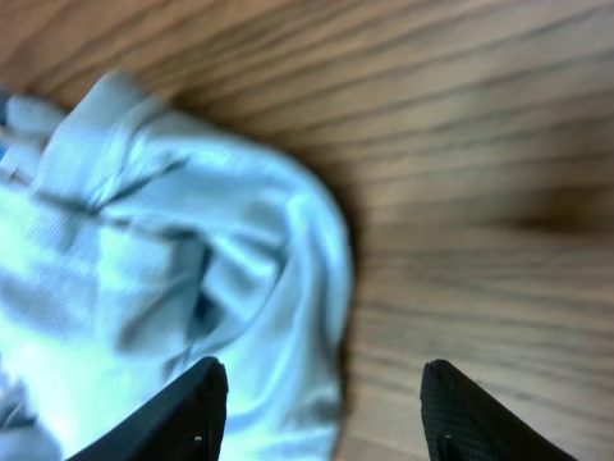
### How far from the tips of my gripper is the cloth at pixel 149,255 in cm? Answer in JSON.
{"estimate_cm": 7.5}

